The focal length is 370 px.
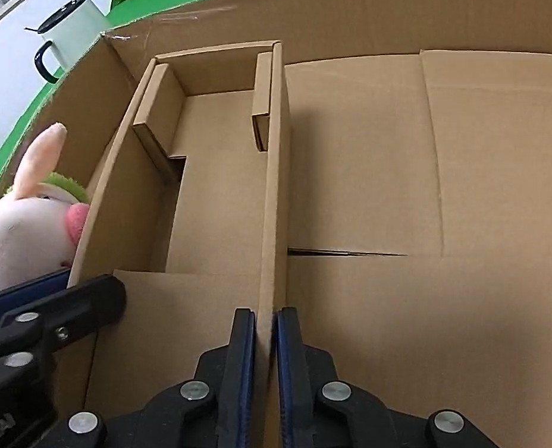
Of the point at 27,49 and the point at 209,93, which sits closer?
the point at 209,93

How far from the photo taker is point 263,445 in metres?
0.09

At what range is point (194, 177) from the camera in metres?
0.20

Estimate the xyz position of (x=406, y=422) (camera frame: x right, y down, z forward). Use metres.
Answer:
(0.029, 0.043, 0.068)

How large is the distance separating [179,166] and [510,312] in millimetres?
192

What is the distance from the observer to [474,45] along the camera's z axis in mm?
233

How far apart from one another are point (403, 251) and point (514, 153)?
0.314 ft

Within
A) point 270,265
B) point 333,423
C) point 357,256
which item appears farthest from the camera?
point 357,256

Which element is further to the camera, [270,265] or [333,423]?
[270,265]

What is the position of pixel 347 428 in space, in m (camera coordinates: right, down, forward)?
(0.015, 0.042, 0.066)

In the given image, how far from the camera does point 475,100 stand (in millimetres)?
210

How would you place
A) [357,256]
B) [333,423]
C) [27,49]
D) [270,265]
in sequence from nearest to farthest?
1. [333,423]
2. [270,265]
3. [357,256]
4. [27,49]

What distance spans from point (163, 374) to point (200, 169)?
4.62 inches

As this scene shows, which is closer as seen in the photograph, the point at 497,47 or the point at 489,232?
the point at 489,232

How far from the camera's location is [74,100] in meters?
0.26

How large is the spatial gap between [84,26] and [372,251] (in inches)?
18.88

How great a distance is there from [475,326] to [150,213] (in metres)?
0.17

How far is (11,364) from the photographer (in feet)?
0.24

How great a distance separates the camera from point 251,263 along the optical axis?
0.17 m

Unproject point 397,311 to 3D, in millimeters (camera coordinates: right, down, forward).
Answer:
(55, 39, 155)

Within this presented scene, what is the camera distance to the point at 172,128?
0.704ft

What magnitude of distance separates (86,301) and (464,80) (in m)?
0.26

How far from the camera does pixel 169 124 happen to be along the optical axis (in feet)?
0.70
